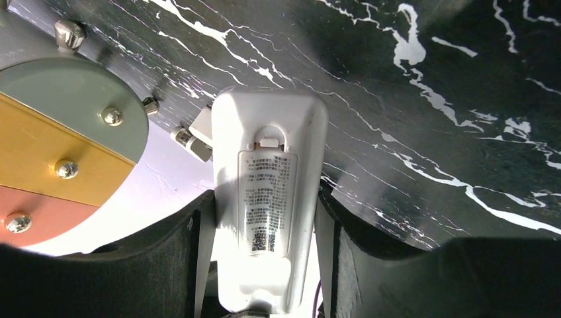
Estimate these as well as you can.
What depth does the camera see pixel x=384, y=71 at? -> 3.8 in
What depth does the camera see pixel x=413, y=82 at? -> 3.7 in
What depth does the camera see pixel x=369, y=62 at? -> 3.8 in
What depth does the camera see pixel x=468, y=147 at? -> 4.2 in
